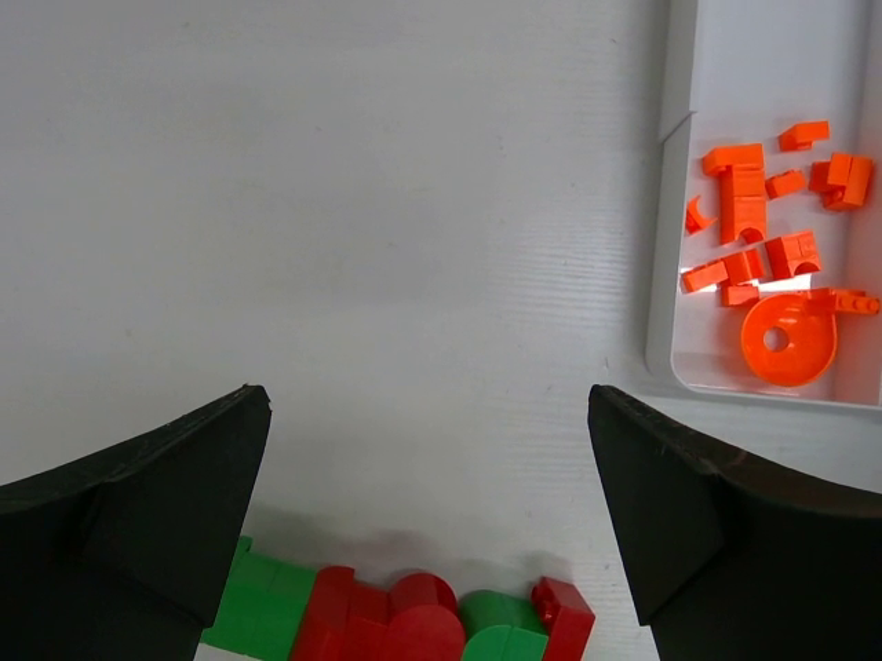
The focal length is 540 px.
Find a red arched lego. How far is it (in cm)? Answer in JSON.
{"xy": [568, 618], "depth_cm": 25.8}
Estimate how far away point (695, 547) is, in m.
0.086
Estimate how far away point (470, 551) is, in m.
0.291
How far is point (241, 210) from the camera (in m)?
0.297
